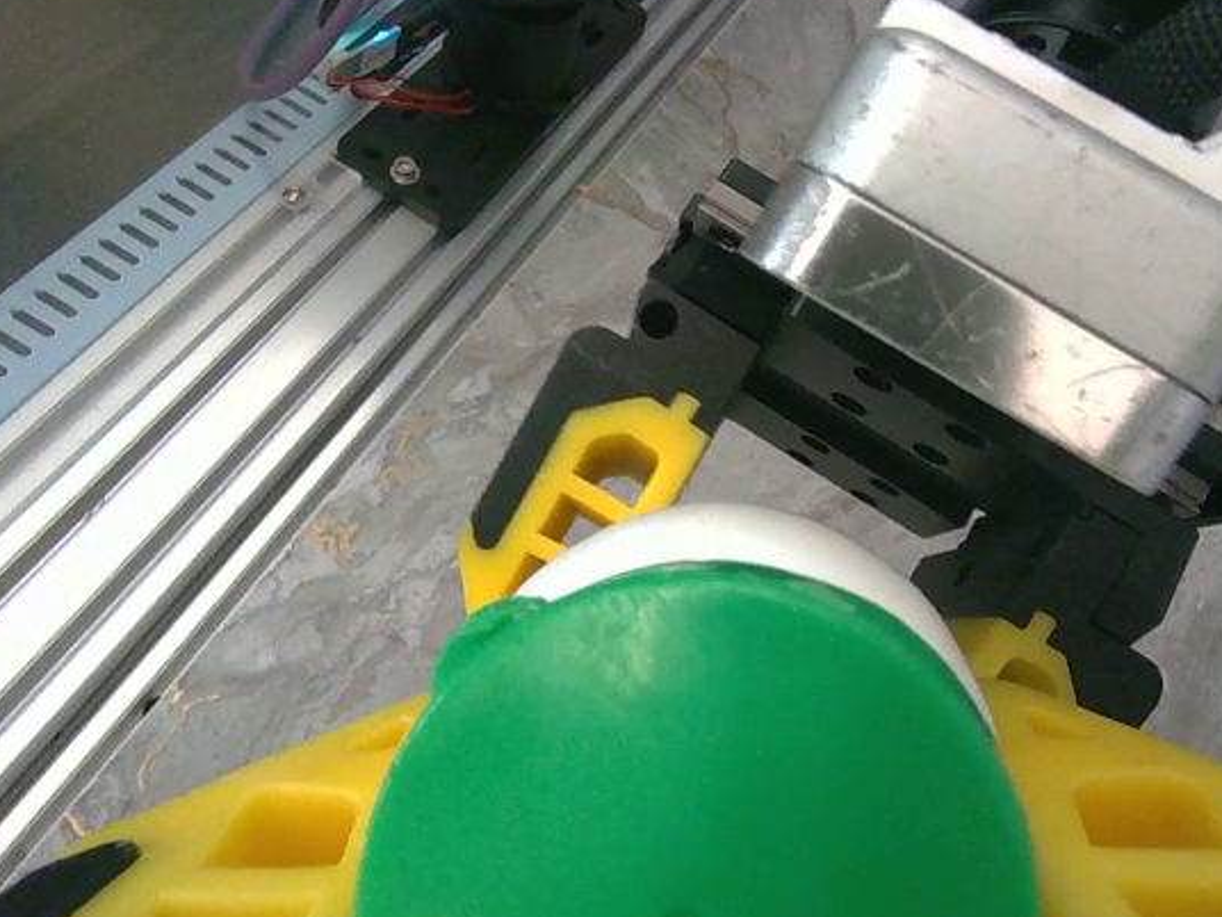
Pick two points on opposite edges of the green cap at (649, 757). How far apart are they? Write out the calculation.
Real size ≈ 3.6 cm
Opposite edges: (397, 757), (997, 757)
Size in pixels = 997 - 397 = 600 px
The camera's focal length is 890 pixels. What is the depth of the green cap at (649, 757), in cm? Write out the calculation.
Depth = focal length · real size / size in pixels = 890 · 3.6 / 600 = 5.3 cm
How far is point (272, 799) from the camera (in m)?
0.07
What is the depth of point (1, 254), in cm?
35.7
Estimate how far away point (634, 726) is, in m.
0.05
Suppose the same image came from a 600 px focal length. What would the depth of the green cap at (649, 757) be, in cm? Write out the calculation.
Depth = focal length · real size / size in pixels = 600 · 3.6 / 600 = 3.6 cm
